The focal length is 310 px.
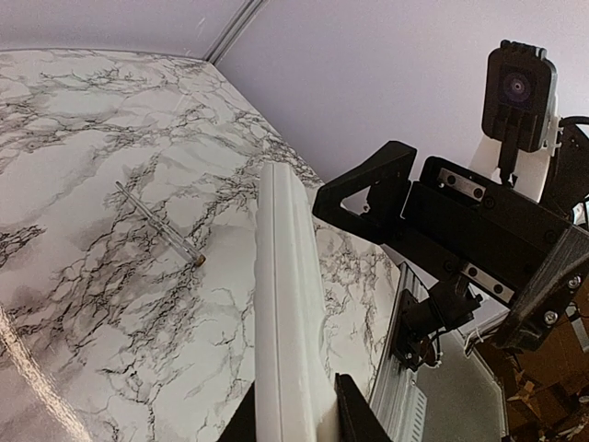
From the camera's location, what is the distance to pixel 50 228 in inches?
8.57

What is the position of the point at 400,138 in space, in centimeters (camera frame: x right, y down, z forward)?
(21.9, -19.3, 63.4)

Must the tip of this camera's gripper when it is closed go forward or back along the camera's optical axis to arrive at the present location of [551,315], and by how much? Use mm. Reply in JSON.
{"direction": "forward", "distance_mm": 19}

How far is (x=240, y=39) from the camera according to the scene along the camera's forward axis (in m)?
0.694

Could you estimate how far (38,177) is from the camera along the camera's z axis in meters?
0.230

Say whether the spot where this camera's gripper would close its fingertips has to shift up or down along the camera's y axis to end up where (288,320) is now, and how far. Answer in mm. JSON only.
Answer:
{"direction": "up", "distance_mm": 28}

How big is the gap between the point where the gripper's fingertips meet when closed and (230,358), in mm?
209

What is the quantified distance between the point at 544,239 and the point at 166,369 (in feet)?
0.927

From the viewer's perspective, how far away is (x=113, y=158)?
1.041 feet

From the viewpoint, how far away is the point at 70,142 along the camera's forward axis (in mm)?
281

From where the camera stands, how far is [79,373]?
17.3cm

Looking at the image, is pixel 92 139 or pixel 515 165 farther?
pixel 92 139

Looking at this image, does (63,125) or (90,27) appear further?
(90,27)

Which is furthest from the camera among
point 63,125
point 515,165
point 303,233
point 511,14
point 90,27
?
point 511,14

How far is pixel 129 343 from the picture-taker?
218mm

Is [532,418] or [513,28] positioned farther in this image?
[532,418]

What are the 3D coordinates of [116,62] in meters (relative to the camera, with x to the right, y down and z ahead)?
(-0.321, -0.288, 0.425)

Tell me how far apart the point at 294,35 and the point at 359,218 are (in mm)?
657

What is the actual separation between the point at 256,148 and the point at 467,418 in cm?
69.7

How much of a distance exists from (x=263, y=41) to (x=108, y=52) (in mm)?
387

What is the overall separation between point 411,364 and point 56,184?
554 millimetres

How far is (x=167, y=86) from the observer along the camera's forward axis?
492 millimetres

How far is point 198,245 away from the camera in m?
0.339

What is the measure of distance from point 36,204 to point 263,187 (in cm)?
24.6

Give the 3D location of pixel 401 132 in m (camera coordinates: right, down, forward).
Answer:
(0.220, -0.206, 0.628)

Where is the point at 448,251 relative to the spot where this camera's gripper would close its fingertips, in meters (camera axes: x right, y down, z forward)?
(0.087, -0.039, 0.077)

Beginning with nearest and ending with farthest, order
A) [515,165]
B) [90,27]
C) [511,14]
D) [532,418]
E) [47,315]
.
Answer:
[515,165] < [47,315] < [90,27] < [511,14] < [532,418]
